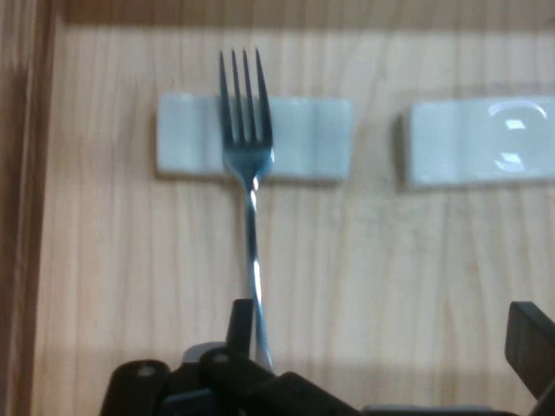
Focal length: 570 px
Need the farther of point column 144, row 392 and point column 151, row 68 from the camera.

Point column 151, row 68.

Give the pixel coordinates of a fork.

column 250, row 149

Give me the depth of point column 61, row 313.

0.329 m.

